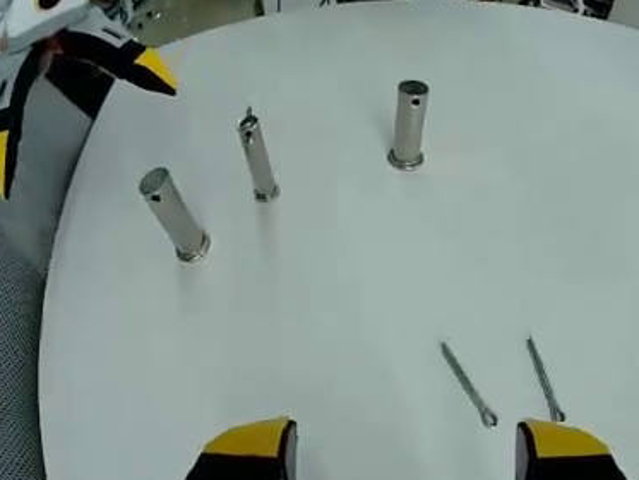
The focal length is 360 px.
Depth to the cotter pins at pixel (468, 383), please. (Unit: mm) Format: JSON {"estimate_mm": 165}
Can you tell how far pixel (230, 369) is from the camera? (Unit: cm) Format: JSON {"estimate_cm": 18.7}
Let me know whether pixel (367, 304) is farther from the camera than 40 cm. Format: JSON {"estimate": false}
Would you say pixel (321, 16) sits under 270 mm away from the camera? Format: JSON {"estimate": false}
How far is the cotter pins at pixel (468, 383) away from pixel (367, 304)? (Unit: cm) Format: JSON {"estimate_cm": 7.1}
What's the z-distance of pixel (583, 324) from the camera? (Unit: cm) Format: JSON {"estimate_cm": 17.4}
